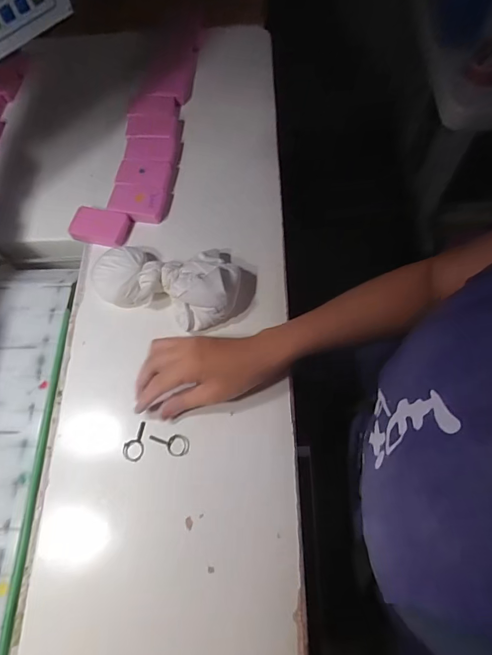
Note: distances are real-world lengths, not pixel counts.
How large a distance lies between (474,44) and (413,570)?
0.644 meters

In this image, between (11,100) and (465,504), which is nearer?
(465,504)

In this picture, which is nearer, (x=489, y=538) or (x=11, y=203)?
(x=489, y=538)

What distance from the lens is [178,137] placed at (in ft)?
1.891

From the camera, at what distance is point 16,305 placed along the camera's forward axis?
476 mm

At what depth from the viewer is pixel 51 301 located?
0.476 meters

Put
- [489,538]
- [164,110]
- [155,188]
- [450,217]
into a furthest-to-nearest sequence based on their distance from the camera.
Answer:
[450,217] > [164,110] > [155,188] > [489,538]

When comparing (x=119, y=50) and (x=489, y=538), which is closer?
(x=489, y=538)

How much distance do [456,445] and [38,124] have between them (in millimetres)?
688

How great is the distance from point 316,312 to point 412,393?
141 millimetres

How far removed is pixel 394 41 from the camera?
89.8 centimetres

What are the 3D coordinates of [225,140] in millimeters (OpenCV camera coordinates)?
(-34, -310, 655)

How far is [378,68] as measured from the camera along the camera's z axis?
0.950 metres

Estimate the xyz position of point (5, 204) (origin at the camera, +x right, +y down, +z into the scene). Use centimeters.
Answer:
(-33.2, -17.1, 54.7)

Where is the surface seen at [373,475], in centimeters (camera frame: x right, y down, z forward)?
(10.7, 12.5, 33.2)

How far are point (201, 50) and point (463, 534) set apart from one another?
2.349 ft

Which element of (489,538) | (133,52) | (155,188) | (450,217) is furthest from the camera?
(450,217)

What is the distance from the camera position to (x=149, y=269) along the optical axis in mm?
454

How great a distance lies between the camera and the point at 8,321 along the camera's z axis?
46.7 centimetres

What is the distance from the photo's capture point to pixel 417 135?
1073 mm

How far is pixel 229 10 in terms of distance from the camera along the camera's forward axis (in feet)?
2.791

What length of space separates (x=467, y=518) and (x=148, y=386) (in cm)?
28.7

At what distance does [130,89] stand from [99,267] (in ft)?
1.144
